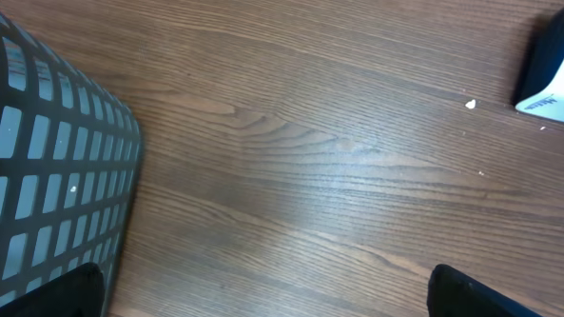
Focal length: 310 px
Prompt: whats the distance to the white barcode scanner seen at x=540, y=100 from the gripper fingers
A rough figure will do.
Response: 40 centimetres.

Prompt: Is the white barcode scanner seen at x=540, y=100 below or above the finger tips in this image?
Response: Above.

